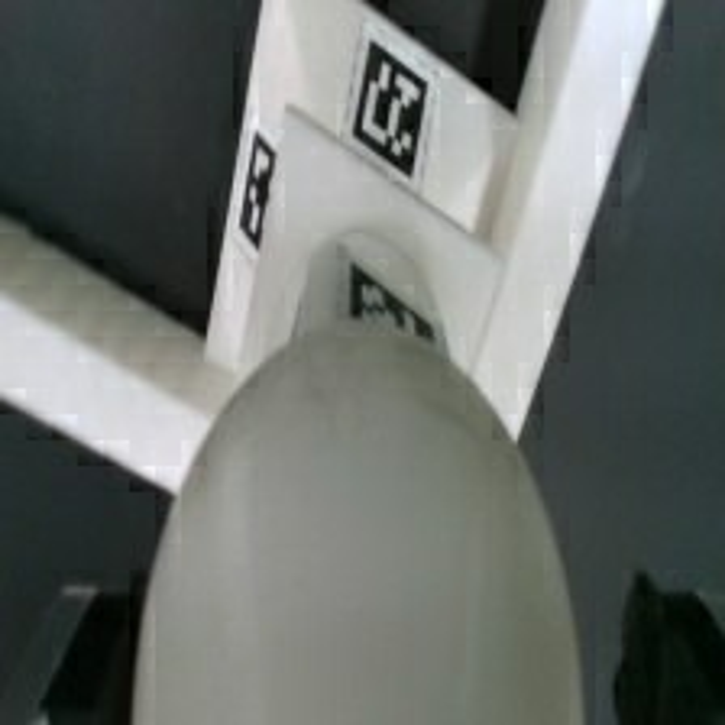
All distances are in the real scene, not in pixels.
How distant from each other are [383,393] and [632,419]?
17.9 cm

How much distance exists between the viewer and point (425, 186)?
0.533 ft

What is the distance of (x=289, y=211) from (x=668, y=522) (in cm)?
18.7

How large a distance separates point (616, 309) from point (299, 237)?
0.13m

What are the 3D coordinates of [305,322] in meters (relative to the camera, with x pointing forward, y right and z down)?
(0.095, -0.012, -0.004)

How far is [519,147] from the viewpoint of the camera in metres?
0.17

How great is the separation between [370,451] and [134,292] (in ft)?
0.51

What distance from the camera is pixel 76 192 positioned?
180mm

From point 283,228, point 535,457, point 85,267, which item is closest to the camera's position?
point 283,228

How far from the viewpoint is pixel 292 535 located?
0.189 ft

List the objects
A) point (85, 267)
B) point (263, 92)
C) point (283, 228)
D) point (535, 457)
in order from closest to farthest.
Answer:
1. point (283, 228)
2. point (263, 92)
3. point (85, 267)
4. point (535, 457)

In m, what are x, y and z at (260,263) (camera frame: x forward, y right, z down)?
(0.124, -0.026, -0.013)

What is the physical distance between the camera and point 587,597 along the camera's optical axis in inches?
8.97

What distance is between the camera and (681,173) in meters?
0.18

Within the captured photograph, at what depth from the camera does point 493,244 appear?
6.80 inches

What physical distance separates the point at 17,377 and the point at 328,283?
120mm

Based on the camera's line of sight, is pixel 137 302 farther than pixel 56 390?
Yes

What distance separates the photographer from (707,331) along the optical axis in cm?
19.9

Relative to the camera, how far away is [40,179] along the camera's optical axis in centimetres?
17.9

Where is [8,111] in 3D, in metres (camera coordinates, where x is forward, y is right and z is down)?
(0.173, -0.122, -0.047)

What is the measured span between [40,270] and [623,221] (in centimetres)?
20.4

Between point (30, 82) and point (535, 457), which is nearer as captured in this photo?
point (30, 82)

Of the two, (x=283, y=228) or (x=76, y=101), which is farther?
(x=76, y=101)
